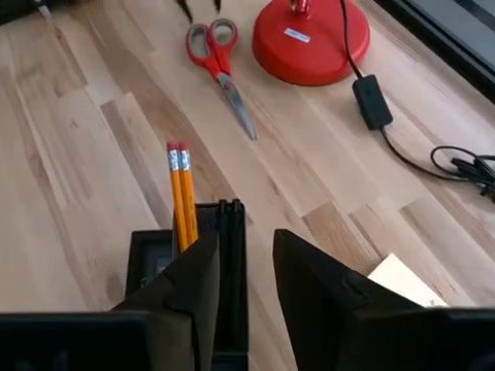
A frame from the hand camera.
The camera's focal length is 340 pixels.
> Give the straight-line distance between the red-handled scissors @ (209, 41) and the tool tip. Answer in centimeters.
About 40.1 centimeters straight-line.
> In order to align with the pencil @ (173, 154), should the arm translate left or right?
The pencil @ (173, 154)? left.
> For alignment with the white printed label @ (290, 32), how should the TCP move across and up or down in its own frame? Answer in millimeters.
It's 80 millimeters right and 90 millimeters up.
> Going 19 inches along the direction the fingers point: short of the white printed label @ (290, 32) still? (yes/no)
no
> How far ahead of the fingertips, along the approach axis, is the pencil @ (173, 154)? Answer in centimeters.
Roughly 13.0 centimeters.
